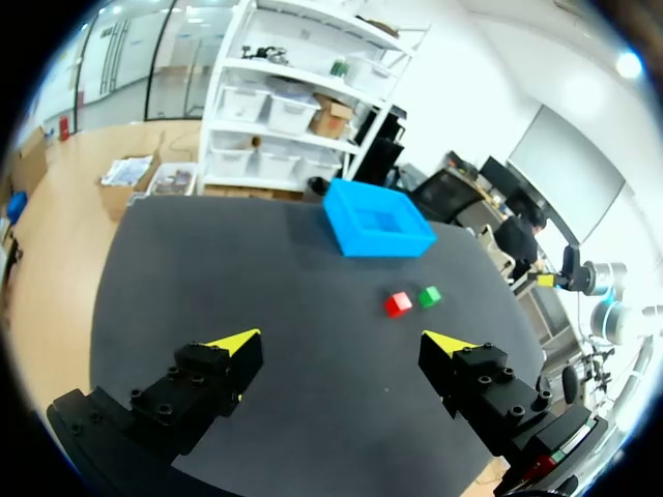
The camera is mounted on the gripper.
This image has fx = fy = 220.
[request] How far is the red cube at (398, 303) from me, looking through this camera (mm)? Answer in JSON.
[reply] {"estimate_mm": 347}
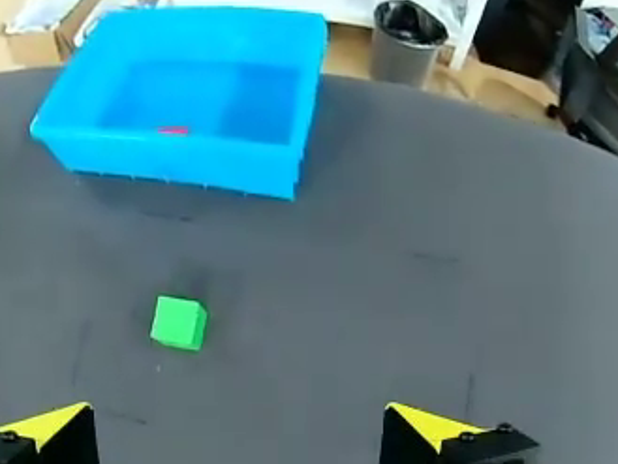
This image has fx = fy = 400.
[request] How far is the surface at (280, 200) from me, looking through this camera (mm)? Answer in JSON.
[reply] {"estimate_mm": 318}
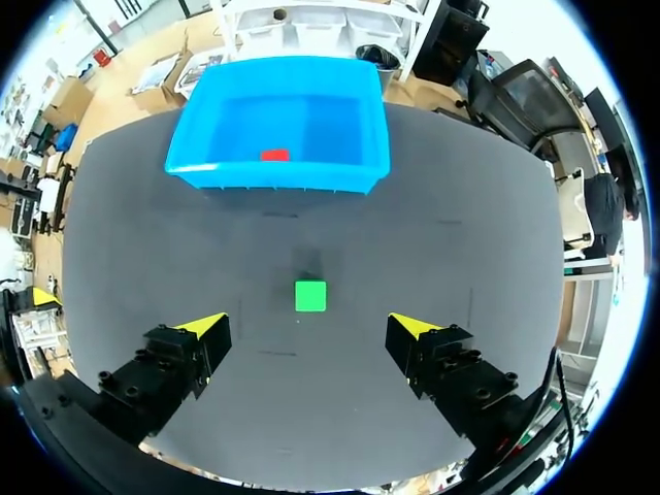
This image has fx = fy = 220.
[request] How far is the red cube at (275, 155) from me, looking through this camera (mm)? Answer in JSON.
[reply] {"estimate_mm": 216}
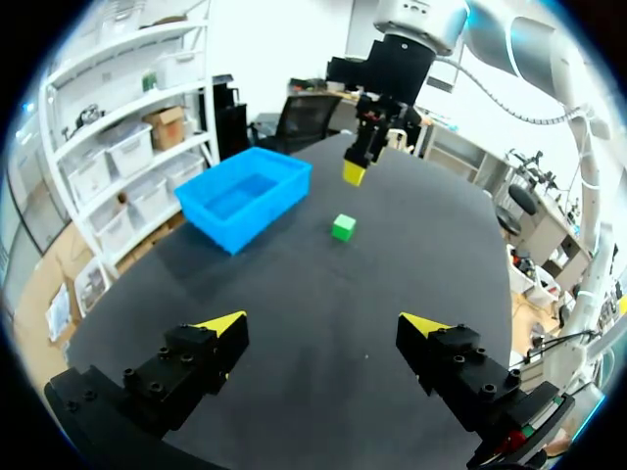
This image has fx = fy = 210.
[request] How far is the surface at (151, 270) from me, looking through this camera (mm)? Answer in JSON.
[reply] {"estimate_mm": 261}
